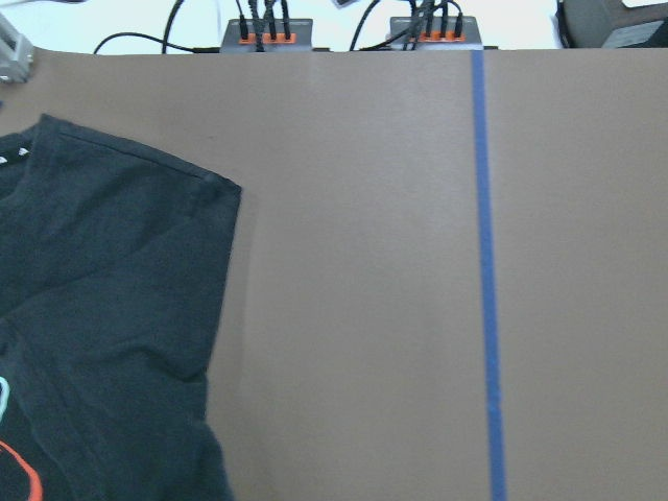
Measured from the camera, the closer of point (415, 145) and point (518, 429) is point (518, 429).
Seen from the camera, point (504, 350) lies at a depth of 33.6 cm.
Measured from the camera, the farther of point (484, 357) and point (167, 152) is point (167, 152).
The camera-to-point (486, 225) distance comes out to 36.1 cm.
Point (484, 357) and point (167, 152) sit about 28.7 cm from each other.
